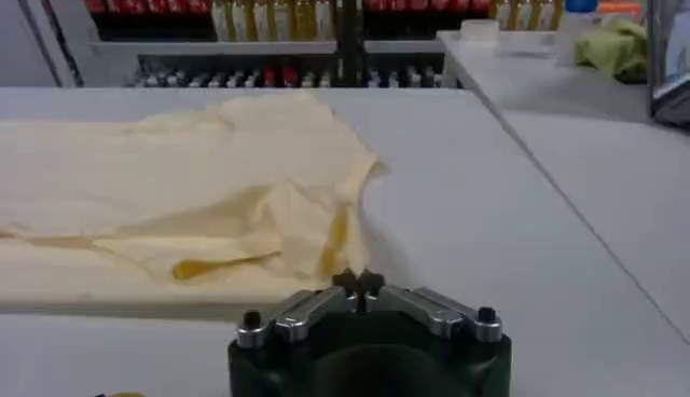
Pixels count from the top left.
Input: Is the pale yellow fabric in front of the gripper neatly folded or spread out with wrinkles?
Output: spread out with wrinkles
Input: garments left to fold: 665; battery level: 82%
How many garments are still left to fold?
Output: 665 garments
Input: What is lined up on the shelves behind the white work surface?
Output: rows of bottles
Input: From this vantage point, how far off is point (192, 187)? Report lengths in centimetres.
Output: 35.5 cm
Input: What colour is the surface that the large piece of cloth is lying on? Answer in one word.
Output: white
Input: What's the distance to point (86, 140) from the camera position? Report lengths in centimetres.
Output: 44.3 cm
Input: Distance between point (143, 128) and the shirt at (195, 194) please
Report lengths in centimetres.
Output: 20.0 cm
Input: Estimate the camera's range to the shirt at (195, 194). Report lengths in centimetres.
Output: 34.3 cm
